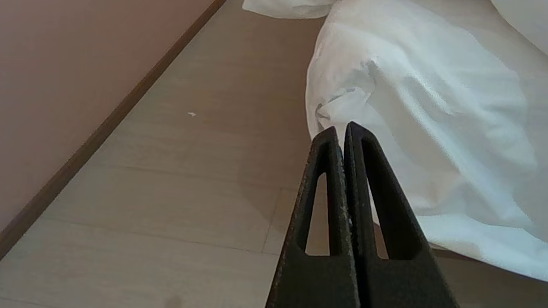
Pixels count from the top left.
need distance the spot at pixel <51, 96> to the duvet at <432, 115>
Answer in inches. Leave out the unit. 41.2
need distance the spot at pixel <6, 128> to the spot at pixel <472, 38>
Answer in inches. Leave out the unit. 41.5
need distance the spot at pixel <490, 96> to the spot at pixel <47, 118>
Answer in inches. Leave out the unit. 43.2
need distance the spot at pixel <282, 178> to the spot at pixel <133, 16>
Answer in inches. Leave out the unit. 32.7
